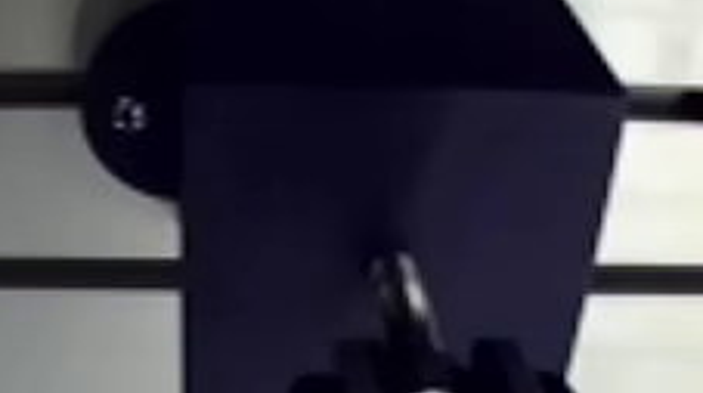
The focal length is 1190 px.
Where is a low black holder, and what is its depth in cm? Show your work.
Position in the image: (357, 97)
Edge pixels: (180, 202), (625, 91)
Size in the image = √((625 - 180)² + (202 - 91)²) = 459 px
Actual size ≈ 7.7 cm
Depth = focal length × actual size / size in the image = 1190 × 7.7 / 459 = 20.0 cm
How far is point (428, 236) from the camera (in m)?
0.204
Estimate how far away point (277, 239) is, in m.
0.203
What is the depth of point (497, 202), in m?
0.201
